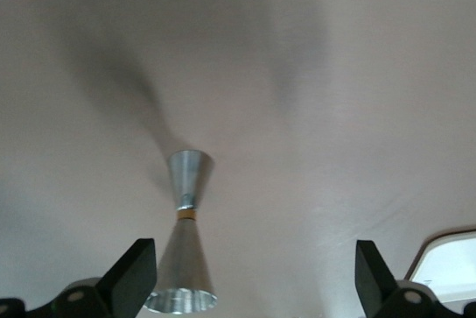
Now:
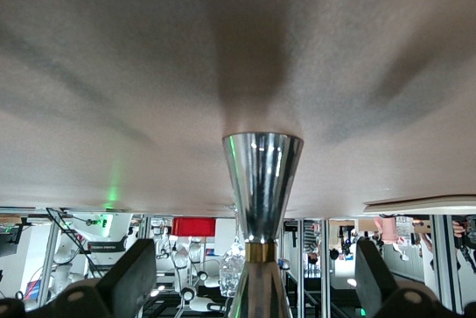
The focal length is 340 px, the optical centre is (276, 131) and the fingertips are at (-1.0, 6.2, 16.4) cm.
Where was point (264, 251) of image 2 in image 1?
[186, 213]
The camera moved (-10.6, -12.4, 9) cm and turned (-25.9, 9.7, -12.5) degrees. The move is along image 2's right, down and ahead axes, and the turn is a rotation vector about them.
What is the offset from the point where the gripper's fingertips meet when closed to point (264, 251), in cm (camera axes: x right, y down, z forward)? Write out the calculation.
Same point in image 1: (186, 213)
Lens distortion: small
Without the rotation = (186, 213) rotated by (25.9, -9.7, 12.5) degrees = (120, 28)
Parallax in y = 28 − 251 = -223 px
Pixels from centre = 28 − 131 = -103 px
Depth = (focal length × move down − pixels from centre × move ahead) / parallax = (340 × (-12.4) − (-103) × 9) / (-223) = (-4216 − (-927)) / (-223) = -3289 / (-223) = 14.7 cm
Right of the camera = (x − centre x) × depth / focal length = (264 − 276) × 14.7 / 340 = -0.5 cm
Down from the camera = (y − centre y) × depth / focal length = (251 − 131) × 14.7 / 340 = 5.2 cm
From the fingertips = (right, down, depth) − fingertips = (-0.5, 5.2, 14.7) − (-1.0, 6.2, 16.4) = (0.5, -1.0, -1.7) cm
Would the fingertips close on that exact spot? maybe
